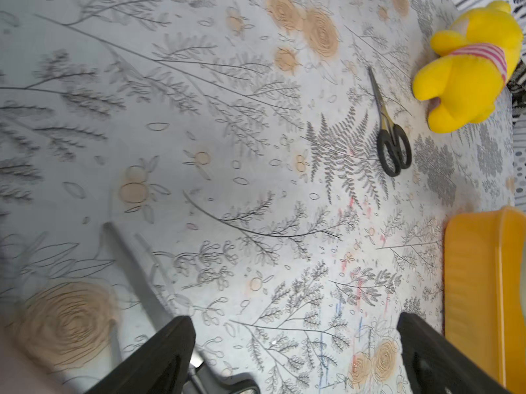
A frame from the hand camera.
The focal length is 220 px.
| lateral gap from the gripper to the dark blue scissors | right: 117 millimetres |
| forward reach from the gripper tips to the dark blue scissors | 200 millimetres |
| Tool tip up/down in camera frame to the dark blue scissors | up |
